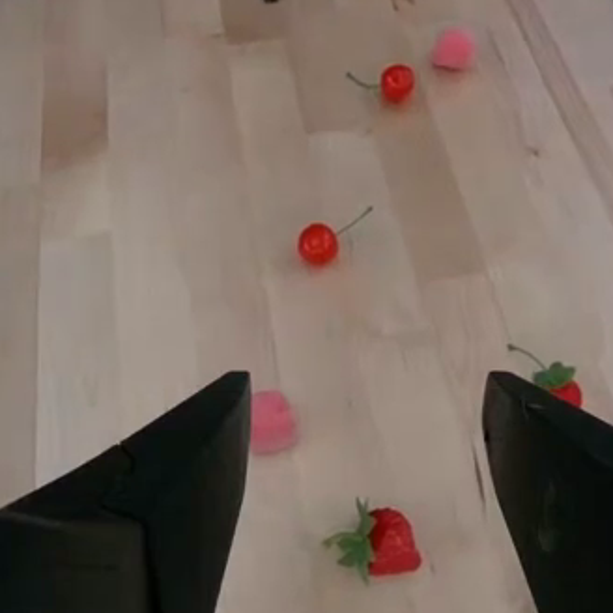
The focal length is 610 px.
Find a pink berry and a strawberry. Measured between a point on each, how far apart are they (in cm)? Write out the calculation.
Pink berry: at (270, 417), depth ≈ 32.1 cm
Strawberry: at (387, 539), depth ≈ 29.2 cm
Gap across the image ≈ 7.9 cm
Depth gap = 32.1 − 29.2 = 2.9 cm
Straight-line distance = √(gap across the image² + depth gap²) = √(7.9² + 2.9²) = 8.4 cm
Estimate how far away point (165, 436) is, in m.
0.08
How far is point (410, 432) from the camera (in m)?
0.34
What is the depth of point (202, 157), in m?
0.43
